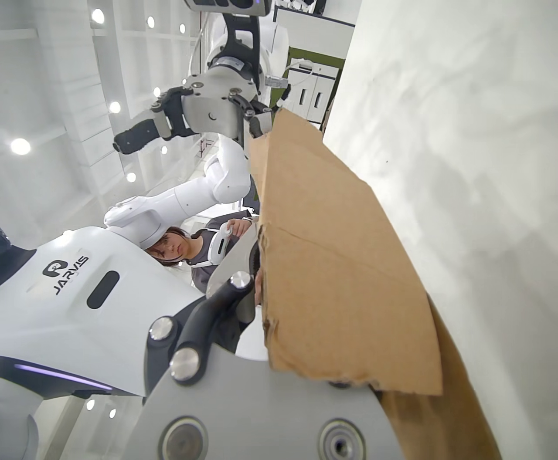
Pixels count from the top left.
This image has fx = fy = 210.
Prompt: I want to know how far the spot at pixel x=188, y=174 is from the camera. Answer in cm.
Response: Somewhere near 667.2 cm.

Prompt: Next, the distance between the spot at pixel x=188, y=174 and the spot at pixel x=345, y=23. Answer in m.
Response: About 6.350 m apart.

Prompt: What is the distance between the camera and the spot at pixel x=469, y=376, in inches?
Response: It's roughly 5.0 in from the lens.

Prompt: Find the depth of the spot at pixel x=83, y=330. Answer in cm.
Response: I'd estimate 29.0 cm.

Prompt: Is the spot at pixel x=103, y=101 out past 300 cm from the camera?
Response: yes

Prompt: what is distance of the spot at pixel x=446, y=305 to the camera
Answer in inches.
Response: That's 6.2 in.

